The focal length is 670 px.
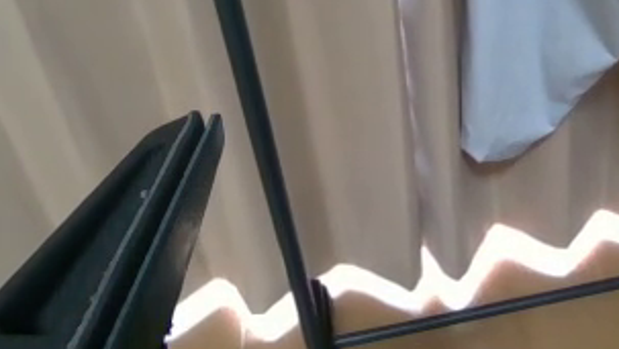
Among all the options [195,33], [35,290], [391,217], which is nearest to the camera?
[35,290]

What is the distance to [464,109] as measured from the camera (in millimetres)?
822

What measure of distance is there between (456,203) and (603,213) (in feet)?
0.872

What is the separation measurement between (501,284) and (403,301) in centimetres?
15.3

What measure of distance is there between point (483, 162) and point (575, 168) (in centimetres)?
13.3

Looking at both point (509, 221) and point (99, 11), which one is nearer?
point (99, 11)

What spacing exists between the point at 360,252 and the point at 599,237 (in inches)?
14.93

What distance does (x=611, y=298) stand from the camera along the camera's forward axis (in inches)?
37.50

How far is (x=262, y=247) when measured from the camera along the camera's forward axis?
98.2 cm

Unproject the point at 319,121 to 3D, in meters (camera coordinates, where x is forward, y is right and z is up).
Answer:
(0.890, 0.017, 0.071)

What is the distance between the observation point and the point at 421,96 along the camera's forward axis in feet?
2.677

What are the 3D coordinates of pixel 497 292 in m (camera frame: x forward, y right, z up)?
(1.002, 0.288, -0.180)

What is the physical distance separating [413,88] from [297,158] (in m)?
0.198

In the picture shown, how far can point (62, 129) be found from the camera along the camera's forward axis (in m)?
0.847

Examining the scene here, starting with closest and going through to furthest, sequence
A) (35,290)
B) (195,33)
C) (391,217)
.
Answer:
(35,290) → (195,33) → (391,217)

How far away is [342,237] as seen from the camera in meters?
1.024

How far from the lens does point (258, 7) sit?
787 millimetres

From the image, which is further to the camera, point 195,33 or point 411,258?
point 411,258

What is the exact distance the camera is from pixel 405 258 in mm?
997

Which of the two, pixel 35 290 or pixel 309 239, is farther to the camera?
pixel 309 239

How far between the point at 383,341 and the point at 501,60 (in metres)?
0.455

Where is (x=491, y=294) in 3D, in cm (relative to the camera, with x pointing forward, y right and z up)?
(100.3, 27.8, -18.3)

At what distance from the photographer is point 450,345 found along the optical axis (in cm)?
95.7
